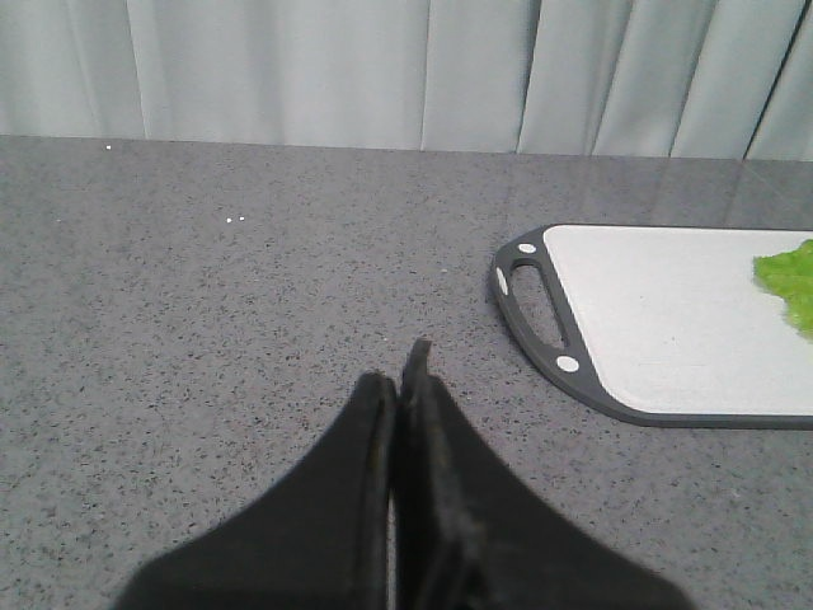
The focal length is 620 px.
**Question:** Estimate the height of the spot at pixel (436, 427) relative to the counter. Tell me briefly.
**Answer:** It's 0.214m up.

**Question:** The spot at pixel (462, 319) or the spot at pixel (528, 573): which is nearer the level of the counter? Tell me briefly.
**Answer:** It's the spot at pixel (462, 319).

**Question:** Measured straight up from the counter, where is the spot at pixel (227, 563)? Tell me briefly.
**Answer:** Its height is 0.233m.

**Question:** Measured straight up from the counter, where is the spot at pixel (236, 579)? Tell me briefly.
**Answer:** Its height is 0.235m.

